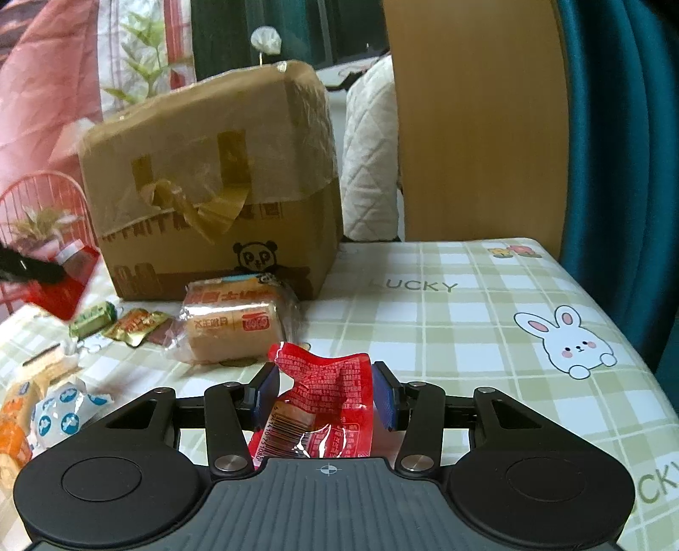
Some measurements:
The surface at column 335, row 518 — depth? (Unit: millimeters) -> 42 mm.
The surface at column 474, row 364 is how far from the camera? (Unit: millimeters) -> 201 mm.
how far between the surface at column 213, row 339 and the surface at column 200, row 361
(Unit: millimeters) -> 26 mm.
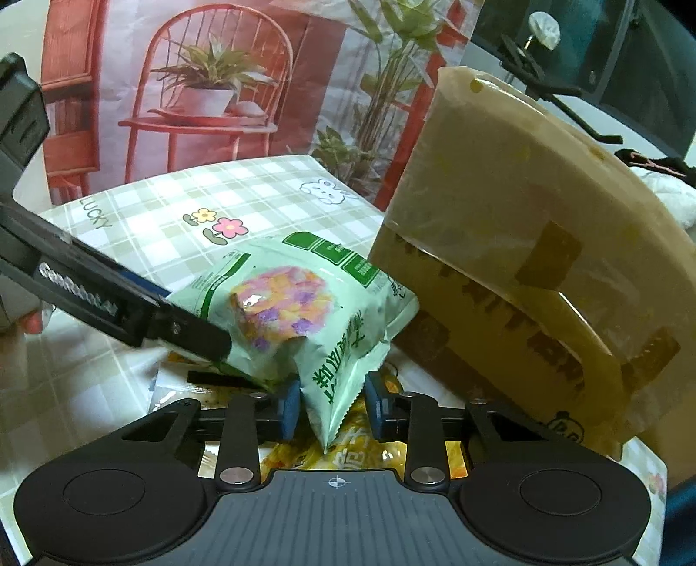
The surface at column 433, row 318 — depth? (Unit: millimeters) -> 266 mm.
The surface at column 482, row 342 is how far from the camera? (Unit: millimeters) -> 244 mm.
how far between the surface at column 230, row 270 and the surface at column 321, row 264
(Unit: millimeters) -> 53 mm.
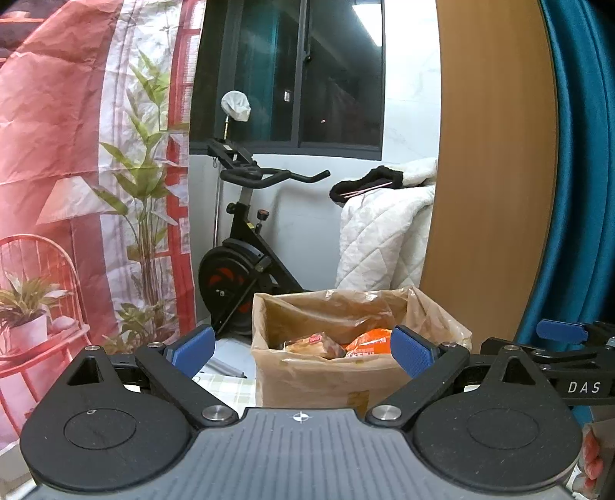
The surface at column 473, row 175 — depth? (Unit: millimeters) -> 563 mm.
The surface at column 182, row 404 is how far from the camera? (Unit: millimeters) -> 61 mm.
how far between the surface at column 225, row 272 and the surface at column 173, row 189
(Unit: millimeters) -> 528 mm.
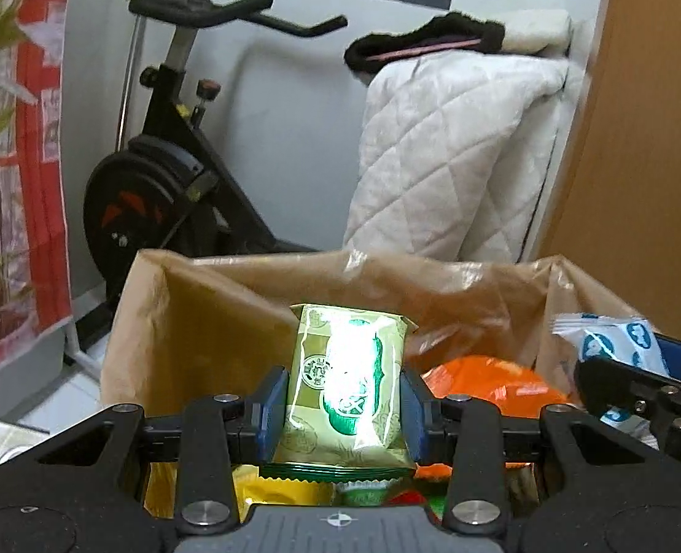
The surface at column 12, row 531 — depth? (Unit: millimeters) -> 46 mm.
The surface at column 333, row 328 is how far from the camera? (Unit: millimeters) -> 152 mm.
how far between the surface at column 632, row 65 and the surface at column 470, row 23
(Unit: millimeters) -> 378 mm.
